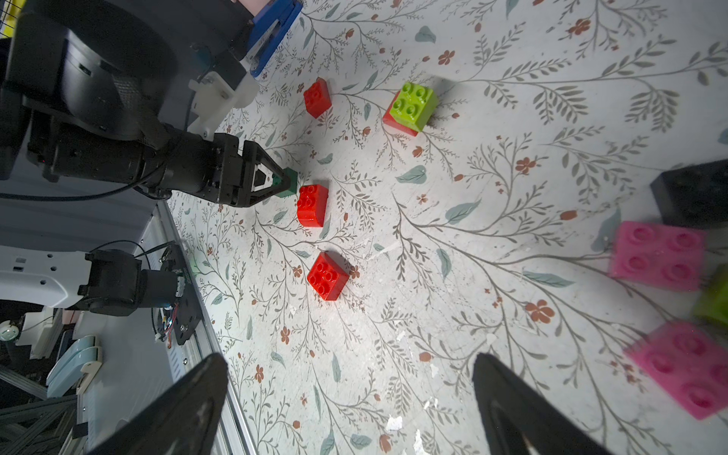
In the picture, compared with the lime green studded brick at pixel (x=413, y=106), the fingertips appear lower.
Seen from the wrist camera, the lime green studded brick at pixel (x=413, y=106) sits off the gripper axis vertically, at 0.07m up.
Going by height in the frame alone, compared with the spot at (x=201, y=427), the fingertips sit higher.
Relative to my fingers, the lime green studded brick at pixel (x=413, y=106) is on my right.
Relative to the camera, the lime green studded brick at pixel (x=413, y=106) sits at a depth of 0.23m.
